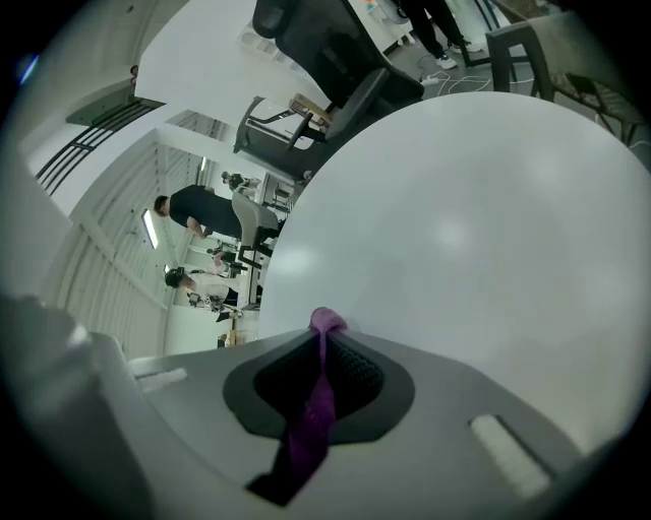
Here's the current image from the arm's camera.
**Estimate how far the spot at pixel (x=333, y=279) lies from the spot at pixel (x=449, y=277) in the physical scene. Report lengths in mm. Return JSON.**
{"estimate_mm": 107}

**From the camera, how far is the spot at pixel (x=362, y=174), in mm? Return JSON.**
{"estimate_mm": 151}

**Please estimate how far the spot at pixel (x=441, y=303) lies from the spot at pixel (x=268, y=233). Report lengths in mm. Return JSON.**
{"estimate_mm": 809}

